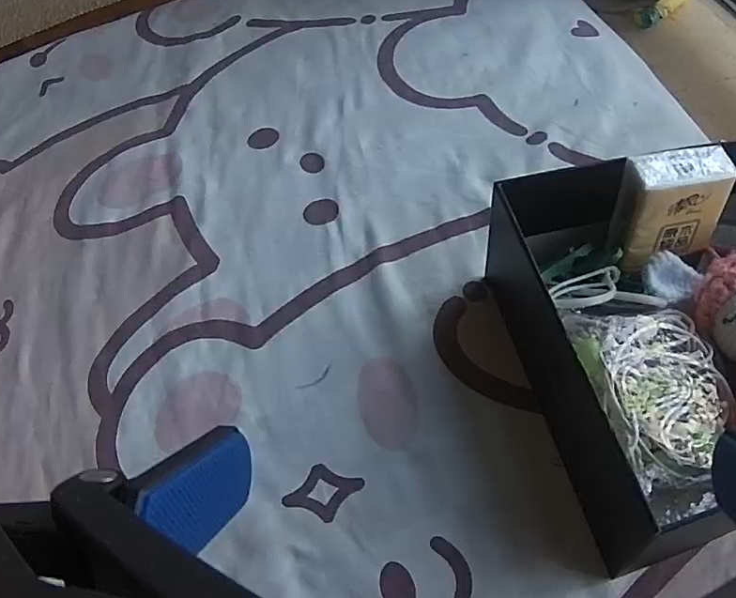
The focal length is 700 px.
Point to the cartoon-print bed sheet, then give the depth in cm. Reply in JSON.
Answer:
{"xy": [183, 187], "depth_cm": 43.3}

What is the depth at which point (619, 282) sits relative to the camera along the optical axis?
0.33m

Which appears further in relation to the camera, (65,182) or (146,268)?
(65,182)

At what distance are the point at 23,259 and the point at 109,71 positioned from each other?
0.641 ft

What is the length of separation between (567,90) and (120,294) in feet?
1.05

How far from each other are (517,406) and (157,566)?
0.27 metres

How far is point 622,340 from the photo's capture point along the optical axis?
0.996ft

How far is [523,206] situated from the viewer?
330 millimetres

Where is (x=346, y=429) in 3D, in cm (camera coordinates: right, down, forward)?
(-1.1, 6.1, 32.7)

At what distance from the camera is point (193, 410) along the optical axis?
1.124 ft

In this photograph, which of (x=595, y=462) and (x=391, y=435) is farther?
(x=391, y=435)

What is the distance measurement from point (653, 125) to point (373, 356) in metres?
0.25

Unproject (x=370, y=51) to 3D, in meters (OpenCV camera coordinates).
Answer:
(-0.002, -0.184, 0.500)

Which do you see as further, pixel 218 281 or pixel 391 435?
pixel 218 281

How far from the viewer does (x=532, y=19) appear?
1.677ft

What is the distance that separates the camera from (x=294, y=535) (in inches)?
11.83

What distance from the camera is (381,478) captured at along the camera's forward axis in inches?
12.26

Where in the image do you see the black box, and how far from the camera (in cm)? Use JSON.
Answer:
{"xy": [549, 356], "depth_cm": 28.9}

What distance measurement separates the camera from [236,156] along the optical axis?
0.45 metres
